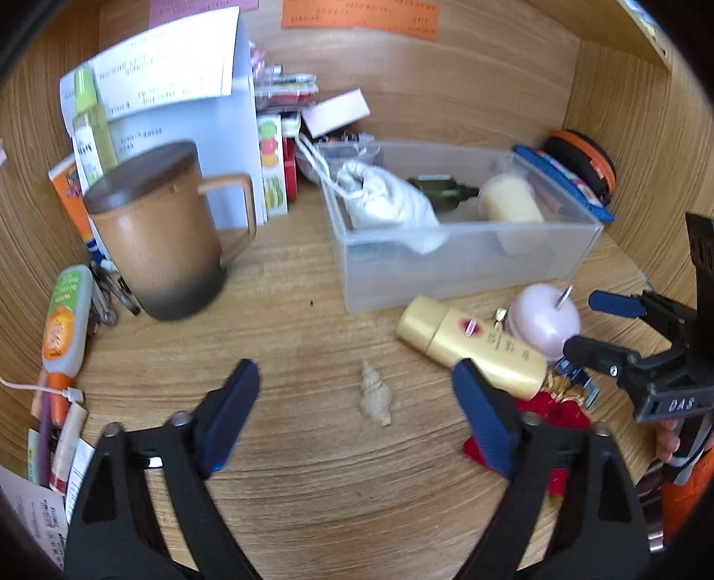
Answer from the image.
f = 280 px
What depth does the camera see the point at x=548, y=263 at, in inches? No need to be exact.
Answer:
8 in.
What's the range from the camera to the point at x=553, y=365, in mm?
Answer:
168 mm.
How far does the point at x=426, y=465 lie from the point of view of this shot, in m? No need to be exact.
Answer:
0.13 m.
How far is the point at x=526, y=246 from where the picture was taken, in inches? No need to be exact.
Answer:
7 in.
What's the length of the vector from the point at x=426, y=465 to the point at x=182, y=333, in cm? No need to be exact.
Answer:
19 cm.
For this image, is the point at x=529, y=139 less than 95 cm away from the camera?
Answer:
Yes.
